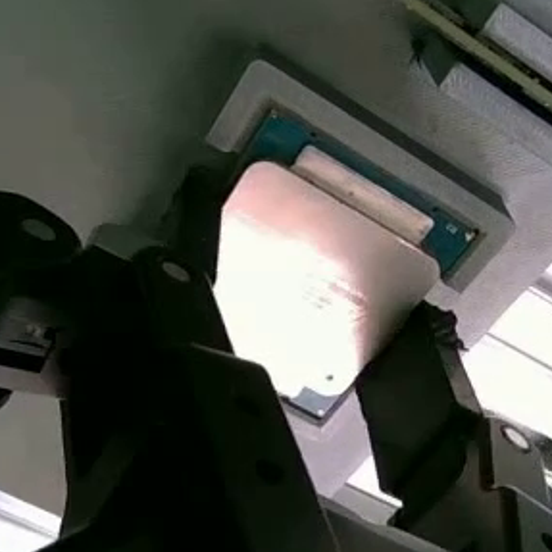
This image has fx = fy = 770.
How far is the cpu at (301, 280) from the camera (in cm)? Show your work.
Real size ≈ 4.1 cm
Endpoints: (222, 214), (380, 346)
Size in pixels = √((380 − 222)² + (346 − 214)²) = 206 px
Depth = focal length × real size ÷ size in pixels = 770 × 4.1 ÷ 206 = 15.3 cm
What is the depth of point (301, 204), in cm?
13.9
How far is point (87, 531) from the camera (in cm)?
7.5
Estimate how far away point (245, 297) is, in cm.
14.7
